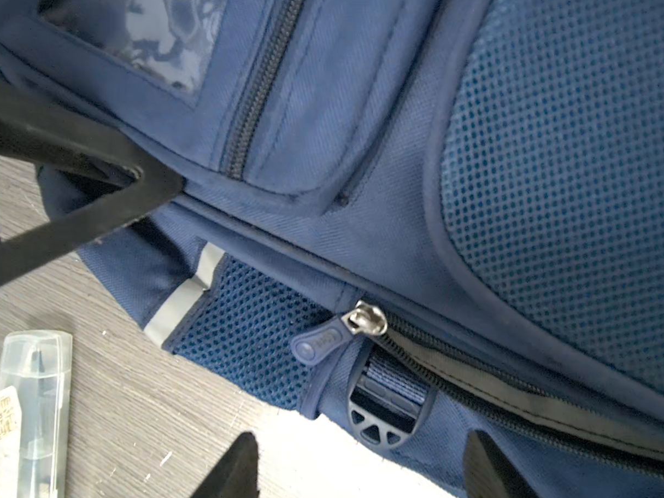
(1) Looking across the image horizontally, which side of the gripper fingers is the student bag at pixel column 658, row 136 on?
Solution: Right.
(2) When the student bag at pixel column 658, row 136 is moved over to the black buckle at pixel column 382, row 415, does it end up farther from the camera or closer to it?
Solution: Farther.
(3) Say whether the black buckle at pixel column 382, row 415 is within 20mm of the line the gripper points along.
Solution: Nope.
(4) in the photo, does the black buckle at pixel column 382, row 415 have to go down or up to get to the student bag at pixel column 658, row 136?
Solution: Up.
